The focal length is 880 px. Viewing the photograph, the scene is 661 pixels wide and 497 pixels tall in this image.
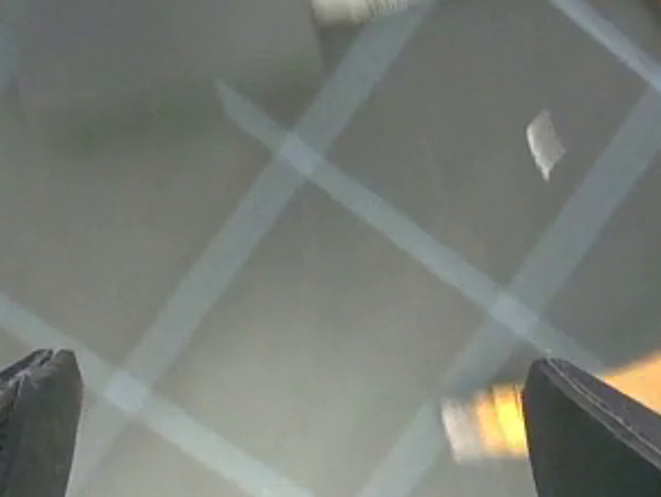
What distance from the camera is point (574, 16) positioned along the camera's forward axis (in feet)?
1.11

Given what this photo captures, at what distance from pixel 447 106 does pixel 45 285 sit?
16.1 centimetres

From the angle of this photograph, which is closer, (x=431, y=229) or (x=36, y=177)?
(x=36, y=177)

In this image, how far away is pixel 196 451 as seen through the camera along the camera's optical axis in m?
0.33

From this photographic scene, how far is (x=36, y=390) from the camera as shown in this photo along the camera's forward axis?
0.13 meters

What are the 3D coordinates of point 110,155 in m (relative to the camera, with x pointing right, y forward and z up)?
(-0.078, 0.314, 0.033)

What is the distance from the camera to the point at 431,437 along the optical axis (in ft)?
1.11

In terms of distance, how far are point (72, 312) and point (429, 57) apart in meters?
0.16

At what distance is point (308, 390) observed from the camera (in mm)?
331

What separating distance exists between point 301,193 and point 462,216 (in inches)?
2.45

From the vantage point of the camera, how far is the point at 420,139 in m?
0.33

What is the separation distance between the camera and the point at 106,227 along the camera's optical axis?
1.033 feet

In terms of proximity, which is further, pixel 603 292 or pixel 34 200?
pixel 603 292

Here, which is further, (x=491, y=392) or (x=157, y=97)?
(x=491, y=392)

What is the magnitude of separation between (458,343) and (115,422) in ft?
0.43

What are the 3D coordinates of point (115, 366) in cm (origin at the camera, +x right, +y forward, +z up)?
(-7.8, 31.9, -4.3)

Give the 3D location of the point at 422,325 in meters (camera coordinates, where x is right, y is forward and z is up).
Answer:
(0.035, 0.336, -0.030)

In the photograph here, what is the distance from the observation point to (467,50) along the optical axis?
0.33m

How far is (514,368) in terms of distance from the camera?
0.34 metres

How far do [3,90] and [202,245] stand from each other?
0.288 ft

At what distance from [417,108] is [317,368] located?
4.10 inches
